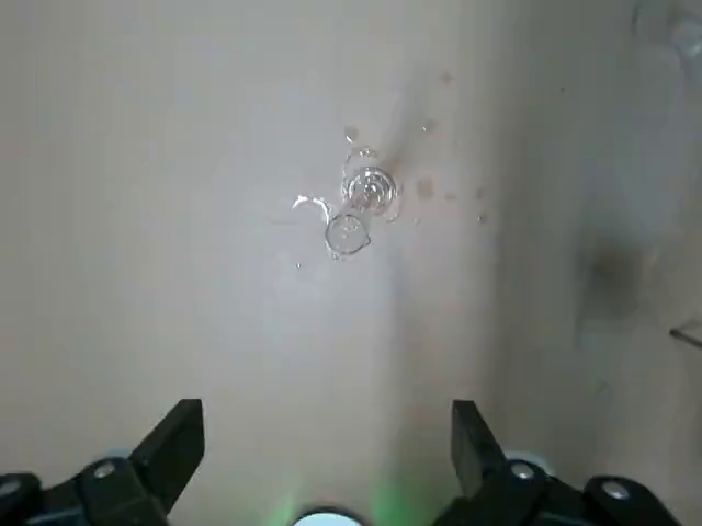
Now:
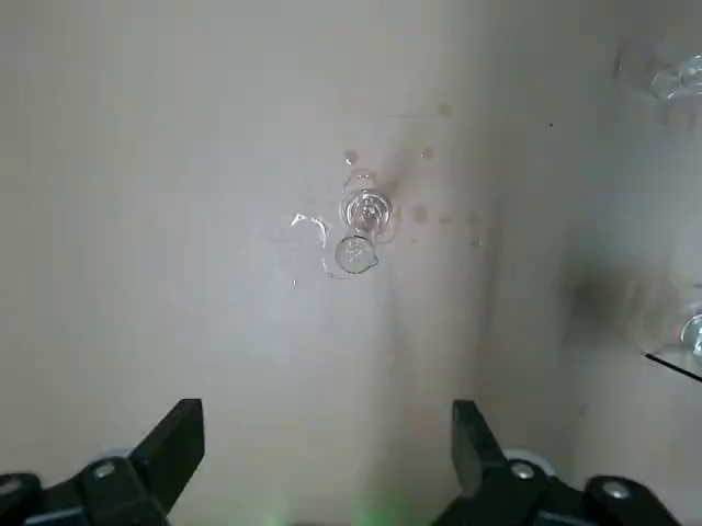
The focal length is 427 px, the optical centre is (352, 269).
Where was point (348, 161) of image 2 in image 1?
[348, 139]
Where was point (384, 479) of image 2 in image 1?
[397, 463]
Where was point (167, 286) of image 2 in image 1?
[171, 274]
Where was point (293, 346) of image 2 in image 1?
[300, 331]
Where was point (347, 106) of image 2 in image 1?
[344, 81]
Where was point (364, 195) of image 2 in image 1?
[366, 173]
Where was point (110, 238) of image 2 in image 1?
[112, 227]
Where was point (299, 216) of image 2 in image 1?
[301, 198]
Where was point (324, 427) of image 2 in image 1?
[334, 412]
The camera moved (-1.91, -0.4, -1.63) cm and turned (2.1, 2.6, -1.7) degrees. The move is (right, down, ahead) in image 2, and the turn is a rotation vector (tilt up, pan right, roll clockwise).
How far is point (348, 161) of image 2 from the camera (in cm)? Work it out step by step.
In image 1: (348, 139)
Lens distortion: small
Corrected for the turn = (348, 139) rotated by (-2.1, -2.6, 1.7) degrees = (332, 155)
Shift in x = 332 - 348 = -16 px
Pixels from centre = 332 - 352 = -20 px
Depth = (focal length * move right - pixels from centre * move ahead) / shift = (427 * (-1.91) - (-20) * (-1.63)) / (-16) = (-815.57 - 32.6) / (-16) = -848.17 / (-16) = 53.0 cm
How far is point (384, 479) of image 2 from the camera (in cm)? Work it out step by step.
In image 1: (397, 463)
Lens distortion: small
Corrected for the turn = (397, 463) rotated by (-2.1, -2.6, 1.7) degrees = (372, 482)
Shift in x = 372 - 384 = -12 px
Pixels from centre = 372 - 352 = 20 px
Depth = (focal length * move right - pixels from centre * move ahead) / shift = (427 * (-1.91) - 20 * (-1.63)) / (-12) = (-815.57 - (-32.6)) / (-12) = -782.97 / (-12) = 65.2 cm
